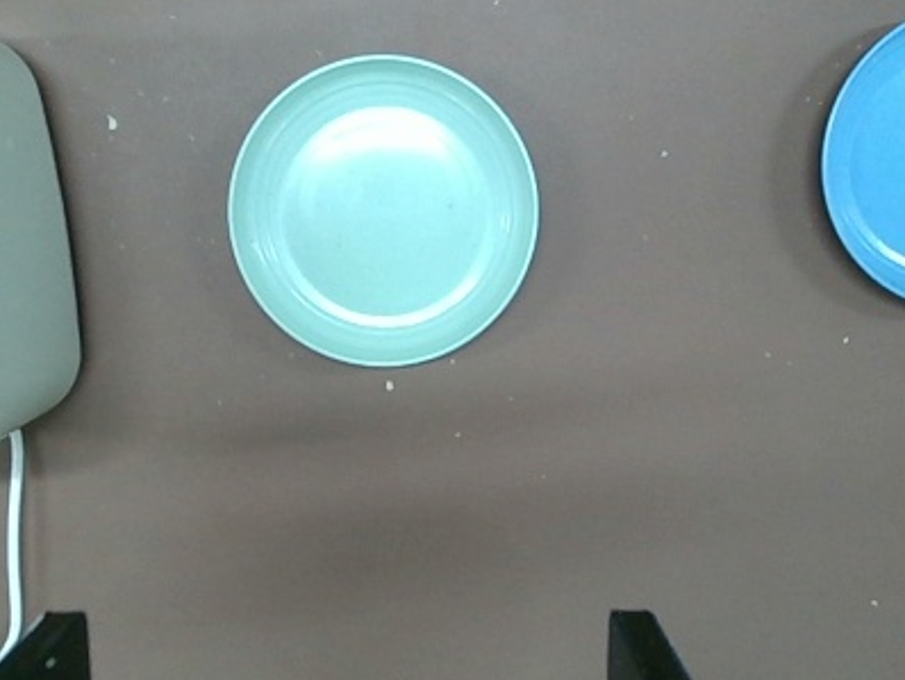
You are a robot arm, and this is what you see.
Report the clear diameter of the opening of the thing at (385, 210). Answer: 7.3 inches.
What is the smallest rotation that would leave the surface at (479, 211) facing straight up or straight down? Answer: 11 degrees.
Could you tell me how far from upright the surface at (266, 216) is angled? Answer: 67 degrees.
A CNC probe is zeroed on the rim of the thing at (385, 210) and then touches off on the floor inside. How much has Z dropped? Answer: 0.6 inches.
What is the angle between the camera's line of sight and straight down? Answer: 10 degrees.
